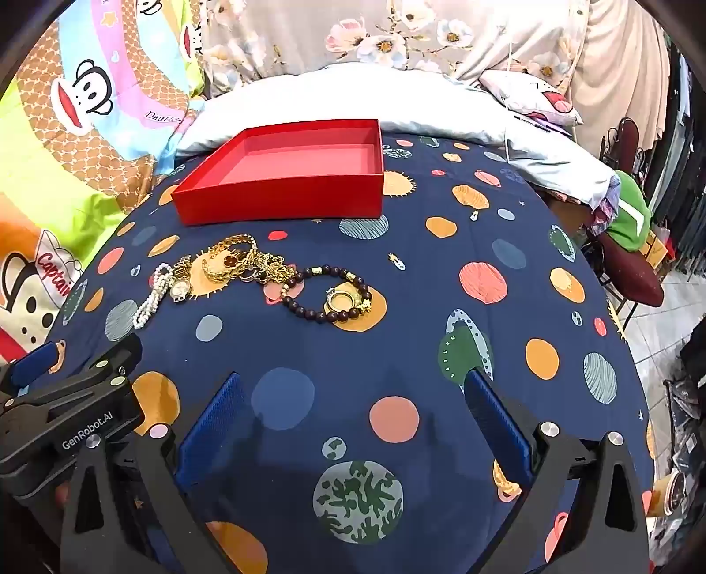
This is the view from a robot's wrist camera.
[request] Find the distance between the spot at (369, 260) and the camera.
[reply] Approximately 23.8cm.
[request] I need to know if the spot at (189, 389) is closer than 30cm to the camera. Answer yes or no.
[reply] Yes.
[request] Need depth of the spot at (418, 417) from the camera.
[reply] Close to 15.3cm.
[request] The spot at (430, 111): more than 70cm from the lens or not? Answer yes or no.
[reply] No.
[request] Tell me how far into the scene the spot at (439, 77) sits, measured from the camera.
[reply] Approximately 88.9cm.
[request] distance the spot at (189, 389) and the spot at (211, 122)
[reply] The distance is about 63.9cm.
